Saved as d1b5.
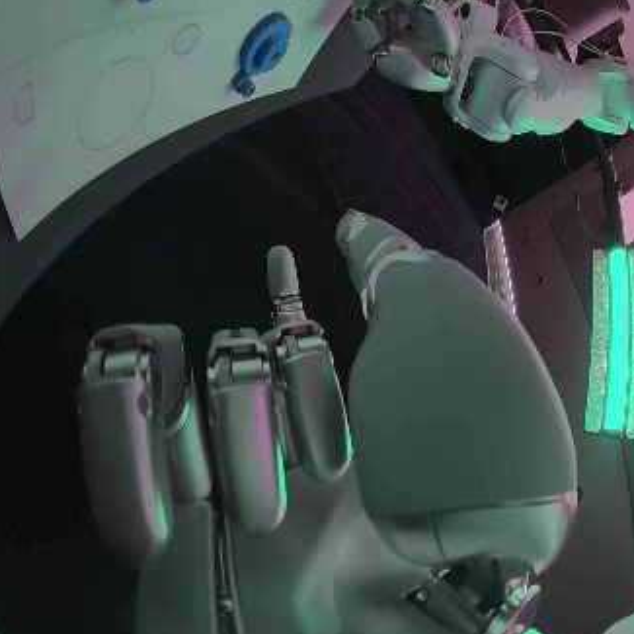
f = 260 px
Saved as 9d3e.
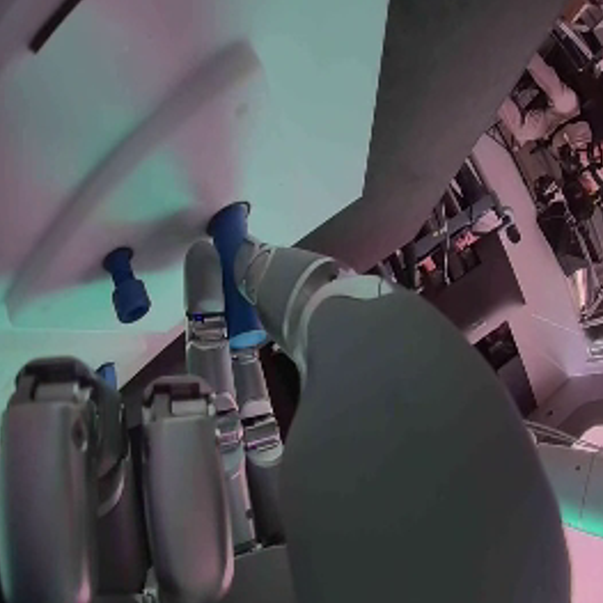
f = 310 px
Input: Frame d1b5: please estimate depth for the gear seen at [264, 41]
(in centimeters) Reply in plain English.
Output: Its depth is about 19.7 centimetres.
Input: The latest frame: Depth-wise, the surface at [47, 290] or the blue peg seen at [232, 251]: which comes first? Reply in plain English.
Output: The surface at [47, 290] is closest.
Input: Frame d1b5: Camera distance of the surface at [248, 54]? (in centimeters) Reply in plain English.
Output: Close to 19.7 centimetres.
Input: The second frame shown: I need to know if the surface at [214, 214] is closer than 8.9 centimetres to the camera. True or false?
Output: false
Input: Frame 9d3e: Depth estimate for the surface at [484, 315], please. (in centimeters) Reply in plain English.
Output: I'd say 131.0 centimetres.
